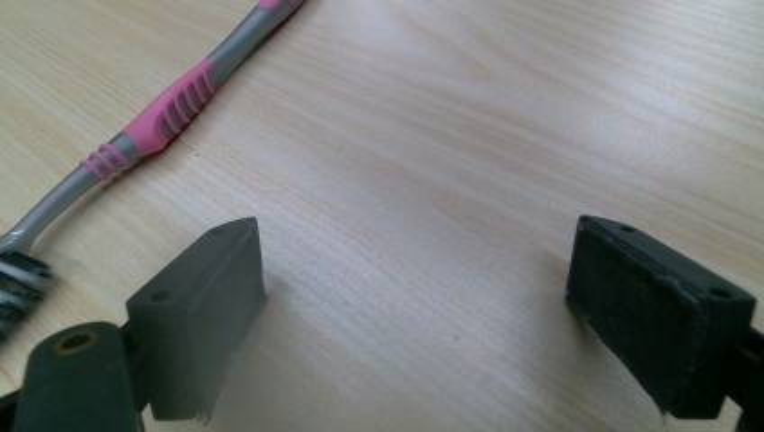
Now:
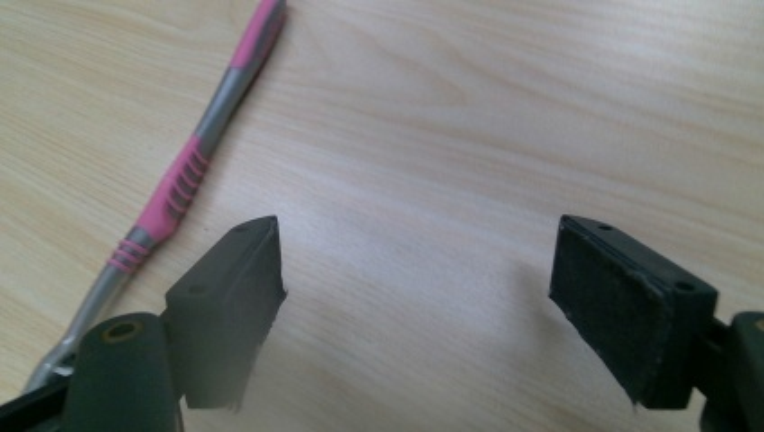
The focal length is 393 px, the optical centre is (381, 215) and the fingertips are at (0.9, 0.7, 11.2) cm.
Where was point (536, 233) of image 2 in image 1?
[552, 211]
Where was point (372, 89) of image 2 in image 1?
[396, 54]
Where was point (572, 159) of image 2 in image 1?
[594, 146]
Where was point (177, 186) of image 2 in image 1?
[177, 103]
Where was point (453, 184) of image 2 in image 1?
[468, 151]
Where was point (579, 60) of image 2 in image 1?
[609, 62]
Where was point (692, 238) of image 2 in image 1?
[716, 240]
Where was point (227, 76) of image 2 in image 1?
[253, 14]
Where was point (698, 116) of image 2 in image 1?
[725, 127]
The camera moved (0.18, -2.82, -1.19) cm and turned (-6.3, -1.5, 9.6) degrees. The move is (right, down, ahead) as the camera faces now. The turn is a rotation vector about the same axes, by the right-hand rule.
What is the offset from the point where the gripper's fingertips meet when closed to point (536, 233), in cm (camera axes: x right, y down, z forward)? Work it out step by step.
Match in image 1: (552, 211)
Lens distortion: small
With the camera's turn undone = (552, 211) rotated by (6.3, 1.5, -9.6) degrees = (560, 137)
Parallax in y = 137 - 233 = -96 px
Pixels from centre = 137 - 215 = -78 px
Depth = (focal length * move down - pixels from centre * move ahead) / parallax = (393 * (-2.82) - (-78) * (-1.19)) / (-96) = (-1108.26 - 92.82) / (-96) = -1201.08 / (-96) = 12.5 cm
Right of the camera = (x - centre x) * depth / focal length = (536 - 381) * 12.5 / 393 = 4.9 cm
Down from the camera = (y - centre y) * depth / focal length = (233 - 215) * 12.5 / 393 = 0.6 cm
From the fingertips = (right, down, depth) - fingertips = (4.9, 0.6, 12.5) - (0.9, 0.7, 11.2) = (4.0, -0.1, 1.3) cm
Between the fingers? maybe
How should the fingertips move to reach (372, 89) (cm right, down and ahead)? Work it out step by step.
Match in image 1: (396, 54)
Lens distortion: small
With the camera's turn undone = (396, 54) rotated by (6.3, 1.5, -9.6) degrees = (375, 0)
Parallax in y = 0 - 89 = -89 px
Pixels from centre = 0 - 215 = -215 px
Depth = (focal length * move down - pixels from centre * move ahead) / parallax = (393 * (-2.82) - (-215) * (-1.19)) / (-89) = (-1108.26 - 255.85) / (-89) = -1364.11 / (-89) = 15.3 cm
Right of the camera = (x - centre x) * depth / focal length = (372 - 381) * 15.3 / 393 = -0.4 cm
Down from the camera = (y - centre y) * depth / focal length = (89 - 215) * 15.3 / 393 = -4.9 cm
From the fingertips = (right, down, depth) - fingertips = (-0.4, -4.9, 15.3) - (0.9, 0.7, 11.2) = (-1.3, -5.6, 4.1) cm
Between the fingers? no
